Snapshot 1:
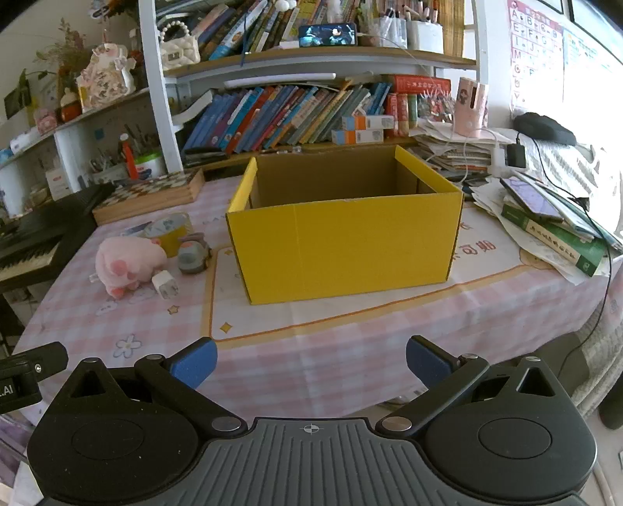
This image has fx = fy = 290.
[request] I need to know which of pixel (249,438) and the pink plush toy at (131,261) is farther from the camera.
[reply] The pink plush toy at (131,261).
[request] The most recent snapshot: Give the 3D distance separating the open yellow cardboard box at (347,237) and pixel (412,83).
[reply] 78.3 centimeters.
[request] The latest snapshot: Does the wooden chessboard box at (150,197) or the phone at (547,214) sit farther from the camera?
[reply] The wooden chessboard box.
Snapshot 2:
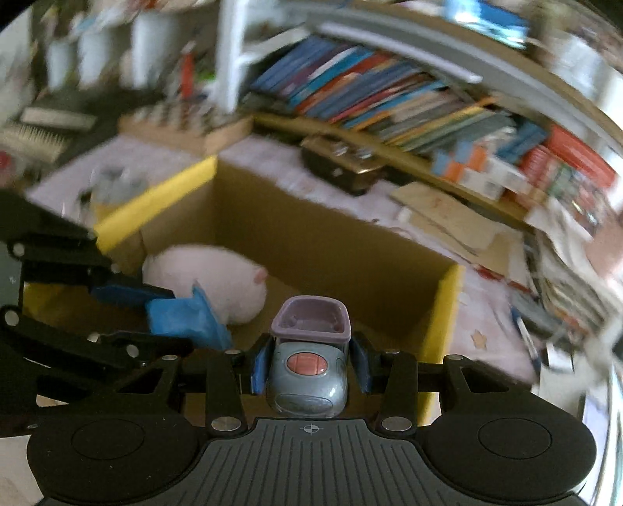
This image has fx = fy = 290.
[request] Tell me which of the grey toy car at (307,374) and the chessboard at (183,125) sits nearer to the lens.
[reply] The grey toy car.
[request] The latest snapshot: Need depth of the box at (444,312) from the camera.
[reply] 17.6 centimeters.
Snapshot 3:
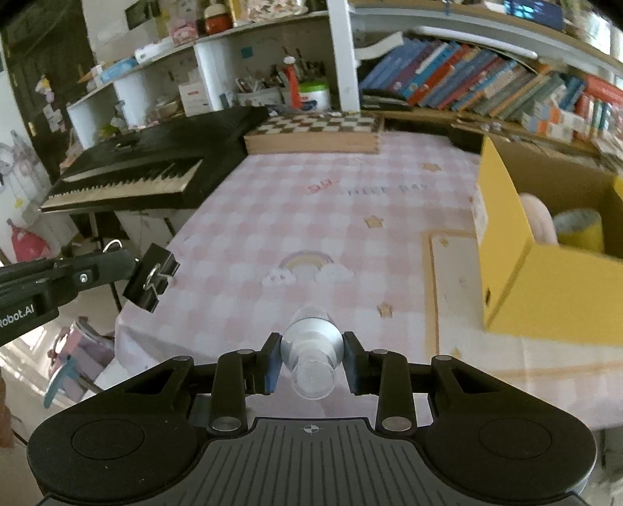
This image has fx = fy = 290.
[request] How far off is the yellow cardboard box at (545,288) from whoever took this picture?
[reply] 18.0 centimeters.
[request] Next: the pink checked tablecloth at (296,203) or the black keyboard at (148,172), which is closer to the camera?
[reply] The pink checked tablecloth.
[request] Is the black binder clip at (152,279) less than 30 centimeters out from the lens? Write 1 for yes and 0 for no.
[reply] 1
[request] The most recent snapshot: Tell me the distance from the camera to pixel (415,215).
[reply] 38.2 centimeters.
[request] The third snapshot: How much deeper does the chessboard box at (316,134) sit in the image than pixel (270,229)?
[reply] 13.0 centimeters.
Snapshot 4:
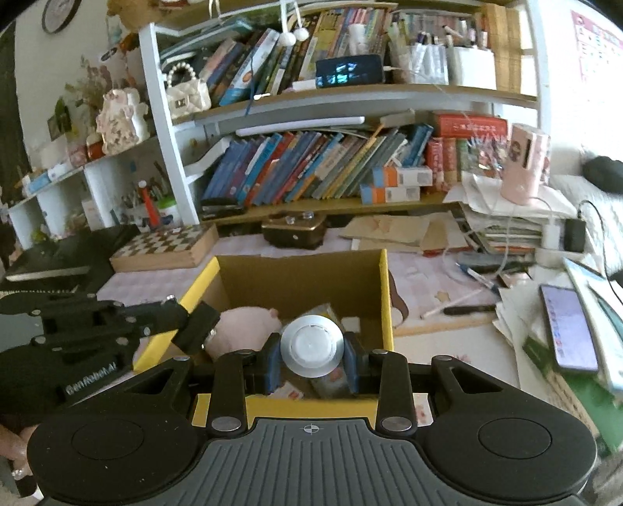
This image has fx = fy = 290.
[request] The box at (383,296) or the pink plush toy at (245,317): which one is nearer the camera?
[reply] The box.
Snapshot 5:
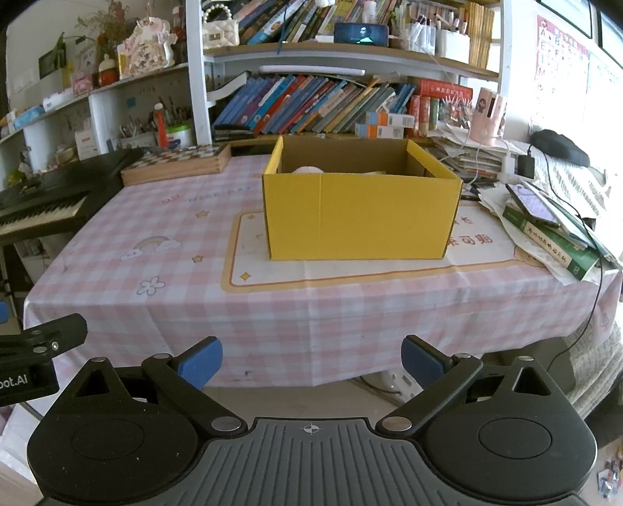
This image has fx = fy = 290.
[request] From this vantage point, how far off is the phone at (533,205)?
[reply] 43.5 centimeters.
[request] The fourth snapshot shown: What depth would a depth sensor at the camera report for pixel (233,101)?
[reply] 62.7 centimeters.
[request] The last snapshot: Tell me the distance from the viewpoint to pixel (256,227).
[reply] 44.7 centimeters.
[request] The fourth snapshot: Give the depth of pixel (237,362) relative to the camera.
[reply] 8.6 centimeters.
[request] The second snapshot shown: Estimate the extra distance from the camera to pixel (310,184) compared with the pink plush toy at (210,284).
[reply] 25.3 centimeters.
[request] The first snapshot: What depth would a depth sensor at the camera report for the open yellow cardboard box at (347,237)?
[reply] 28.5 centimeters.
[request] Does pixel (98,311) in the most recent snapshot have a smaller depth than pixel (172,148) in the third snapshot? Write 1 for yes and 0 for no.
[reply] 1
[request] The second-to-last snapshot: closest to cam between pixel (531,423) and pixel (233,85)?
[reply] Pixel (531,423).
